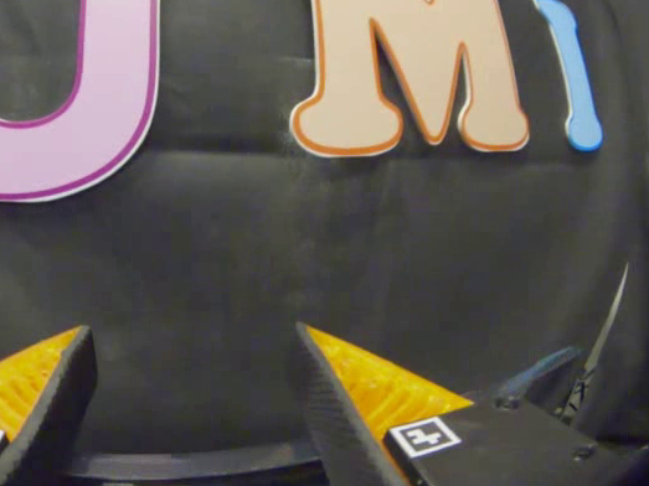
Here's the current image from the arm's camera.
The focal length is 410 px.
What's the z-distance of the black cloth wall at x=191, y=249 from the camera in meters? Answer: 0.280m
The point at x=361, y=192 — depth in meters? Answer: 0.340m
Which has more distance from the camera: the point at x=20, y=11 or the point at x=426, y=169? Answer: The point at x=426, y=169
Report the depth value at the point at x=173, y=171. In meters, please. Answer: 0.263m
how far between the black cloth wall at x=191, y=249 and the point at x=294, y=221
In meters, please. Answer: 0.082m
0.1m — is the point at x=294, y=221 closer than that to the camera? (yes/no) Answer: No
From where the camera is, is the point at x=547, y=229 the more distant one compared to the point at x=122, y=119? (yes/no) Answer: Yes
